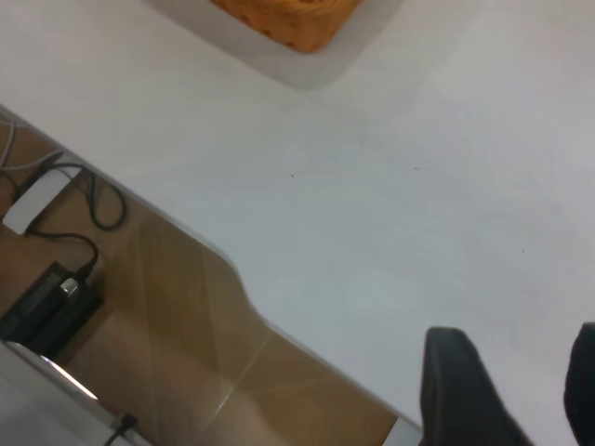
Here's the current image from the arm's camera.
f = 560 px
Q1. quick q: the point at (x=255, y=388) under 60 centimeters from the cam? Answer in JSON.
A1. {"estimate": false}

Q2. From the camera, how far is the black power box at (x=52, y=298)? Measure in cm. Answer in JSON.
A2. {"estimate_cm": 122.1}

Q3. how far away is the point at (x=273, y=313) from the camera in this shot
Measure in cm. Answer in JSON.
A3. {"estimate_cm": 41.9}

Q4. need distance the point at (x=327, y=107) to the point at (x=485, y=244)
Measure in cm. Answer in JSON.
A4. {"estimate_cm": 17.4}

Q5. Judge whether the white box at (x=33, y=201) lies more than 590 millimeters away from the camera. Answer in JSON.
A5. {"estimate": true}

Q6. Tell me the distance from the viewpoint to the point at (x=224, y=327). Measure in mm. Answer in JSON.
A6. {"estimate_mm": 1278}

